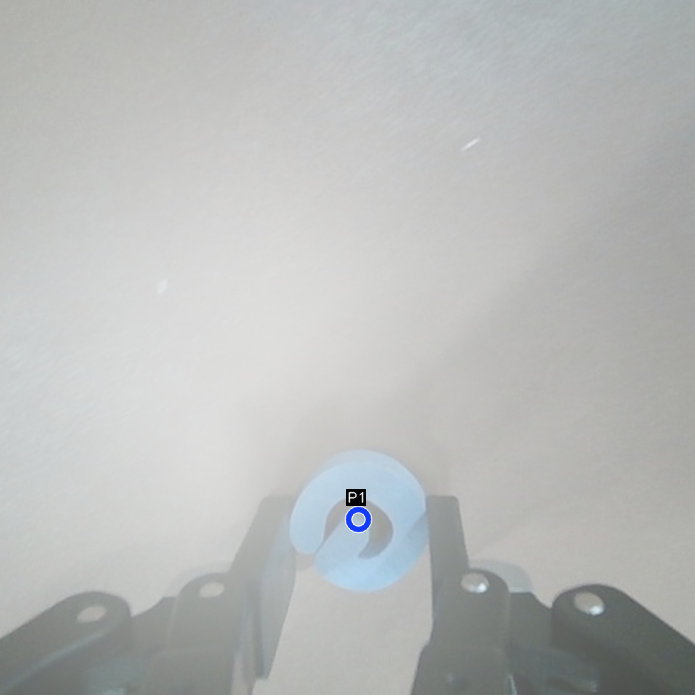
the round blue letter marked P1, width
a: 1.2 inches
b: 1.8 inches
a
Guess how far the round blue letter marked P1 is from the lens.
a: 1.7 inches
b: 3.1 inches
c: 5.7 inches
c
